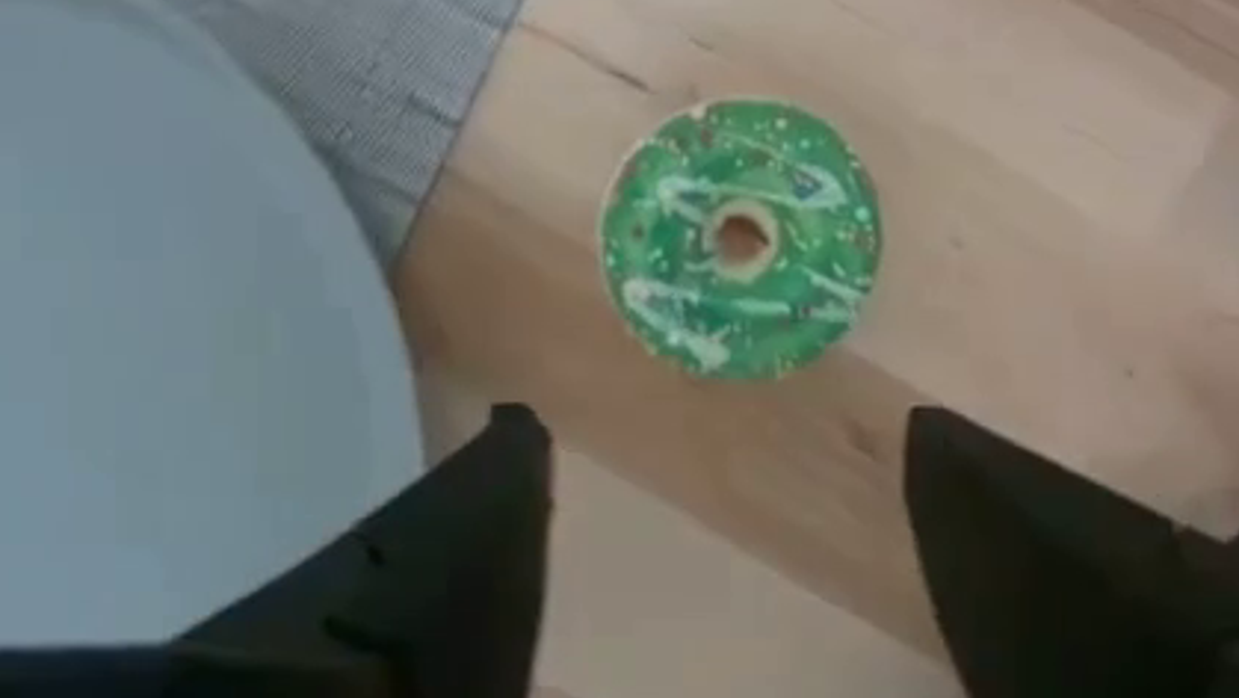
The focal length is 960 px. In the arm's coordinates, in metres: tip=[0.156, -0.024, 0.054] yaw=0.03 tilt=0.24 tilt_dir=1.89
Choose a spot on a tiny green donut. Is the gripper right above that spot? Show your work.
Tiny green donut: at (737, 229)
Where the gripper would land: (724, 348)
Offset right in the picture ≈ 0.002 m
Offset up in the picture ≈ 0.020 m
Picture right, in the arm's axes = (cos(yaw), sin(yaw)) = (cos(0.03), sin(0.03)) = (1.000, 0.030)
Picture up, in the arm's axes = (-sin(yaw), cos(yaw)) = (-0.030, 1.000)
Move = offset right · picture right + offset up · picture up = 0.002 · (1.000, 0.030) + 0.020 · (-0.030, 1.000) = (0.001, 0.020) m
Goal = tip + move = (0.156, -0.024) + (0.001, 0.020) = (0.157, -0.004) m
Length of the move = √(0.001² + 0.020²) = 0.02002 m
Lined up (within 0.02 m)? 0.02002 ≥ 0.02, so no
